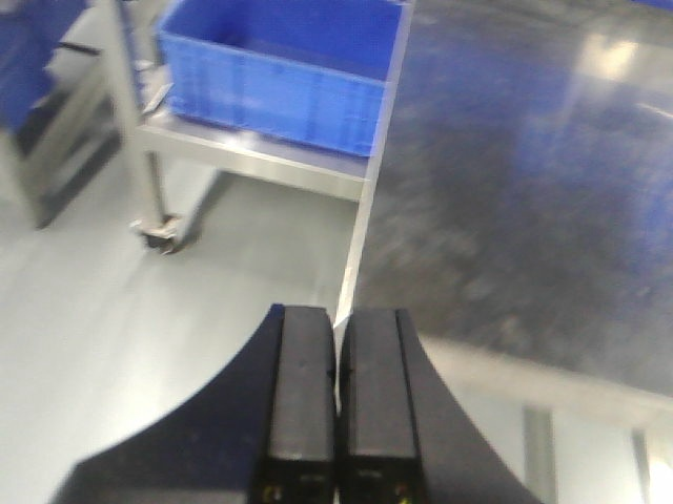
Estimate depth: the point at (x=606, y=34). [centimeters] 59.0 cm.
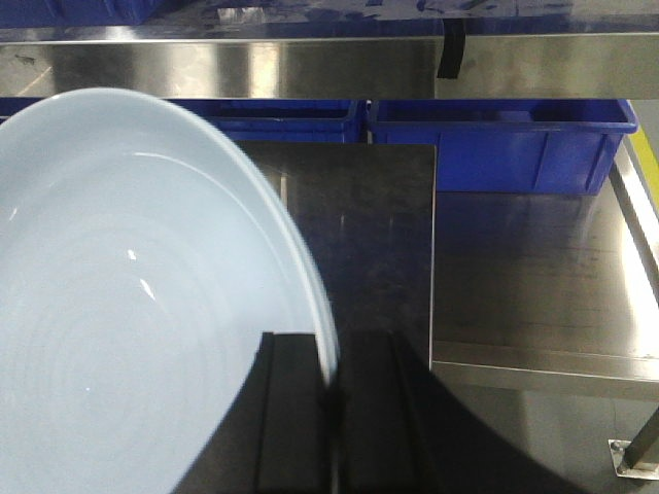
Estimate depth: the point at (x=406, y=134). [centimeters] 101.3 cm.
